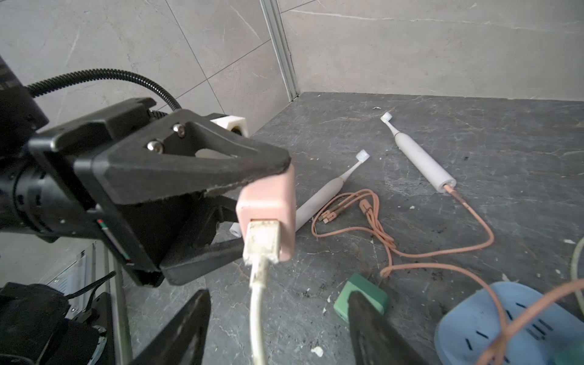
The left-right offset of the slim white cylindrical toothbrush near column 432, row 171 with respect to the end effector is 22 cm to the right.
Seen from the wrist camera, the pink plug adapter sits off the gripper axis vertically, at 4 cm up.
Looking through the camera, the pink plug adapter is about 9 cm away.
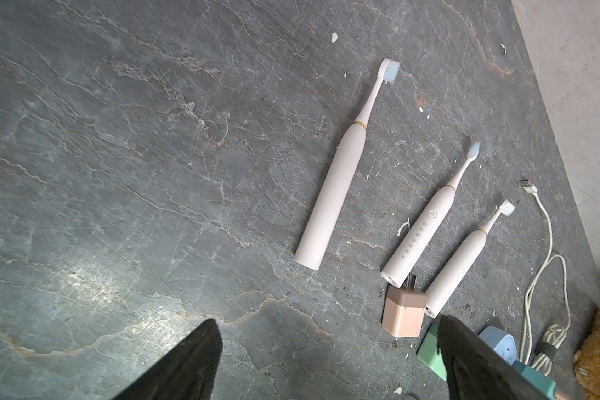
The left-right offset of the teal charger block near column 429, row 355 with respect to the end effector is 12 cm to the right.
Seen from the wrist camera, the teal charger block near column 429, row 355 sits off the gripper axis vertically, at 20 cm down.
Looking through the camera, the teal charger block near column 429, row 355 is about 29 cm away.
